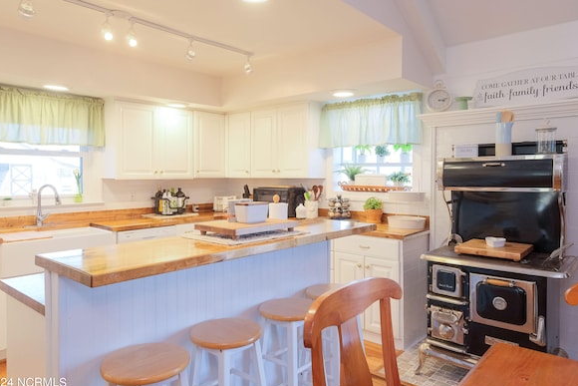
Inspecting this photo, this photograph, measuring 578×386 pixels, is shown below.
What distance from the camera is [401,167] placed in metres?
3.87

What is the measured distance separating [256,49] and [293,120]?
0.91 meters

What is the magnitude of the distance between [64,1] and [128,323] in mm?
1990

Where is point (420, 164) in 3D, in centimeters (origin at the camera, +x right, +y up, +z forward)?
(115, 25, 369)

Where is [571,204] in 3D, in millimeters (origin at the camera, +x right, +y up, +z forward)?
(1858, -79, 2741)

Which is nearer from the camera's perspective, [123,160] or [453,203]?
[453,203]

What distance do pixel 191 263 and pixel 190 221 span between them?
2613 millimetres

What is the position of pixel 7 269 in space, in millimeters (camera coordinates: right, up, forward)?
(-2001, -545, 3038)

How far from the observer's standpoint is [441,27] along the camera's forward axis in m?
3.22

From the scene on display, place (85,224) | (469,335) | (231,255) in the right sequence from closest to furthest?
(231,255) → (469,335) → (85,224)

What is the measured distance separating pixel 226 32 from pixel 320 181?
1.83 m

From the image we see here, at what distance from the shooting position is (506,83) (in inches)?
121

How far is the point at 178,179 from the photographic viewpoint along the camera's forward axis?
4551 millimetres

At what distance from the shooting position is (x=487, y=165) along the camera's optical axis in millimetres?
2611

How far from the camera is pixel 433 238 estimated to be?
336 centimetres

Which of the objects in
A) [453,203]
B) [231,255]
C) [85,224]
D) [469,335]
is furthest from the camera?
[85,224]

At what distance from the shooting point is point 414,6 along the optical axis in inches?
113

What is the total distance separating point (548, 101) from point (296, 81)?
6.37ft

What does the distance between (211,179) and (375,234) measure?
8.00 ft

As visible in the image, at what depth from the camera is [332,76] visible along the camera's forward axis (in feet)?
11.3

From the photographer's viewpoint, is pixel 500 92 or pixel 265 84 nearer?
pixel 500 92

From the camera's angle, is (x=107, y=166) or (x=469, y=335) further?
(x=107, y=166)

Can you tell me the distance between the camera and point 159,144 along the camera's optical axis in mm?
4186
